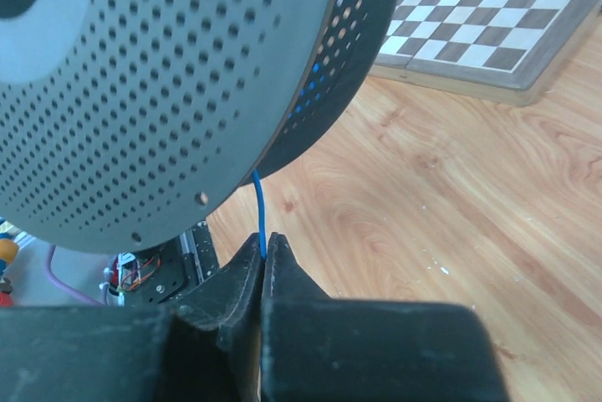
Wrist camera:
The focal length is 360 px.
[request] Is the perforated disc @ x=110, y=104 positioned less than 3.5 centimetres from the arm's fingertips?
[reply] no
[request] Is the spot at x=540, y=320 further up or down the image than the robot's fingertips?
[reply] down
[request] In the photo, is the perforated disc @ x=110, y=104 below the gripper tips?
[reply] no
